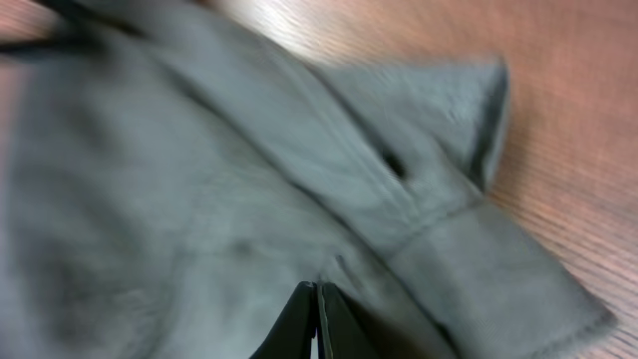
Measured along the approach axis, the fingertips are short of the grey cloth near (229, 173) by 7.0 centimetres.
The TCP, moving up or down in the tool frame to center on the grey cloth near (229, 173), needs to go 0.9 centimetres up.
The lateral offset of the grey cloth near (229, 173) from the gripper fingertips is 4.2 centimetres to the left.
